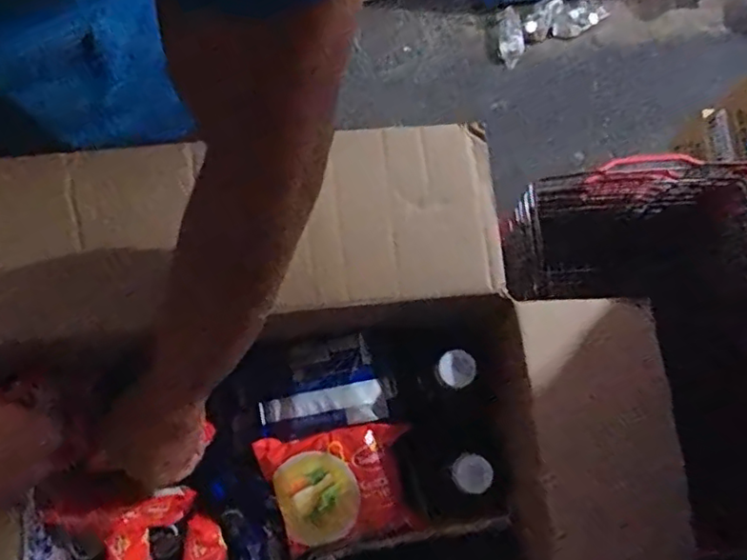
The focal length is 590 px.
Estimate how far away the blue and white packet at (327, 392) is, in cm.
52.8
